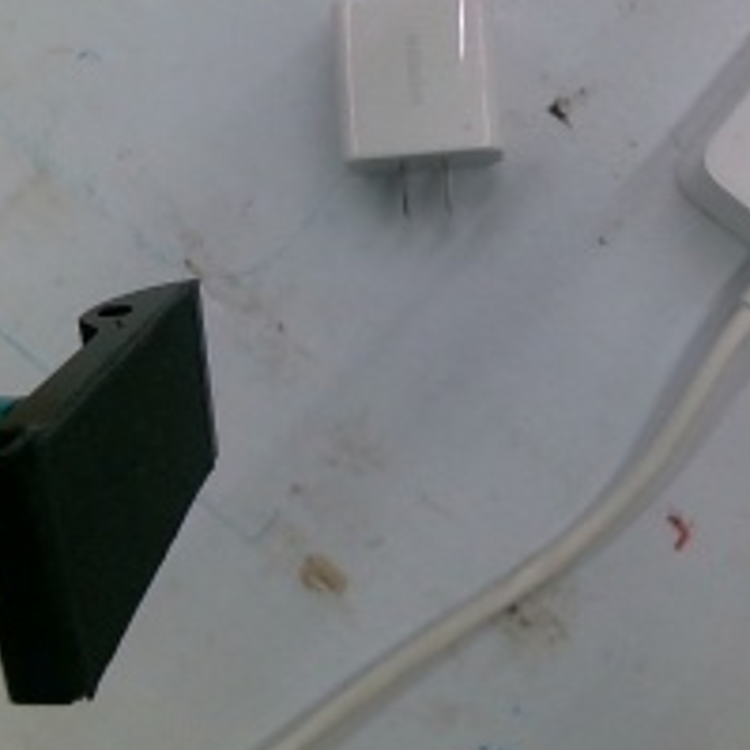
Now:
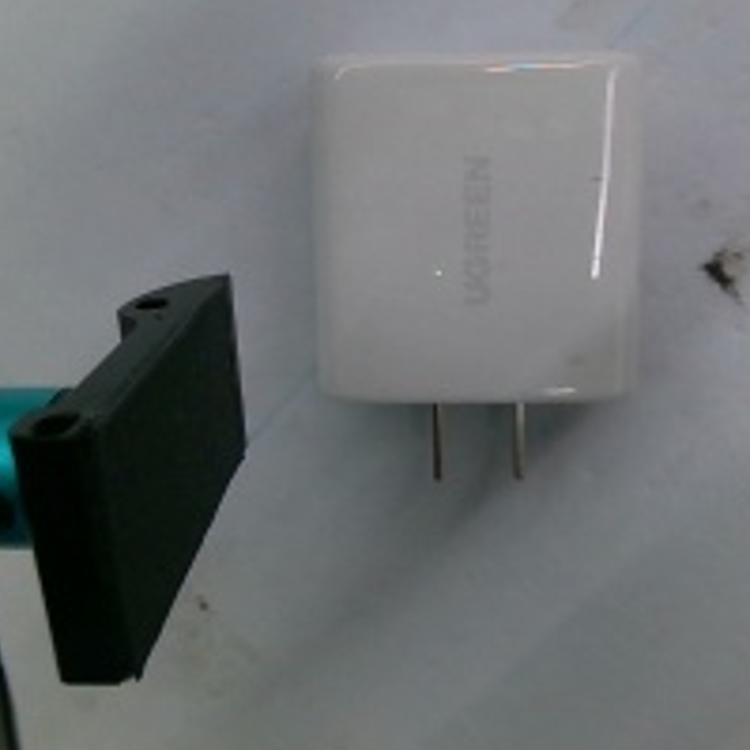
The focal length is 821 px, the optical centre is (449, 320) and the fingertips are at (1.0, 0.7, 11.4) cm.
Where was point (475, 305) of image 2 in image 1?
[416, 105]
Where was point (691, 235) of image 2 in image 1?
[540, 93]
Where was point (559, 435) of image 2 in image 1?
[478, 207]
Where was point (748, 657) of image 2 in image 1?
[601, 337]
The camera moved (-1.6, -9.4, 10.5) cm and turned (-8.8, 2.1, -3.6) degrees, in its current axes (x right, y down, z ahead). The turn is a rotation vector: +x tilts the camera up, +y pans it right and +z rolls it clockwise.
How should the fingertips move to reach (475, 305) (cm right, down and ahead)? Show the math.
Same point in image 1: (416, 105)
Lens distortion: small
Without the rotation = (416, 105) rotated by (8.8, -2.1, 3.6) degrees = (402, -40)
Disparity in y = -40 - 305 = -345 px
Pixels from centre = -40 - 320 = -360 px
Depth = (focal length × move down - pixels from centre × move ahead) / disparity = (821 × (-9.4) - (-360) × 10.5) / (-345) = (-7717.4 - (-3780)) / (-345) = -3937.4 / (-345) = 11.4 cm
Right of the camera = (x - centre x) × depth / focal length = (475 - 449) × 11.4 / 821 = 0.4 cm
Down from the camera = (y - centre y) × depth / focal length = (305 - 320) × 11.4 / 821 = -0.2 cm
From the fingertips = (right, down, depth) - fingertips = (0.4, -0.2, 11.4) - (1.0, 0.7, 11.4) = (-0.6, -0.9, 0.0) cm
Between the fingers? yes
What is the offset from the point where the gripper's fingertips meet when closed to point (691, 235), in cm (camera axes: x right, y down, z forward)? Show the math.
Same point in image 1: (540, 93)
Lens distortion: small
Without the rotation = (540, 93) rotated by (8.8, -2.1, 3.6) degrees = (533, -43)
Disparity in y = -43 - 235 = -278 px
Pixels from centre = -43 - 320 = -363 px
Depth = (focal length × move down - pixels from centre × move ahead) / disparity = (821 × (-9.4) - (-363) × 10.5) / (-278) = (-7717.4 - (-3811.5)) / (-278) = -3905.9 / (-278) = 14.1 cm
Right of the camera = (x - centre x) × depth / focal length = (691 - 449) × 14.1 / 821 = 4.2 cm
Down from the camera = (y - centre y) × depth / focal length = (235 - 320) × 14.1 / 821 = -1.5 cm
From the fingertips = (right, down, depth) - fingertips = (4.2, -1.5, 14.1) - (1.0, 0.7, 11.4) = (3.2, -2.2, 2.7) cm
Between the fingers? no
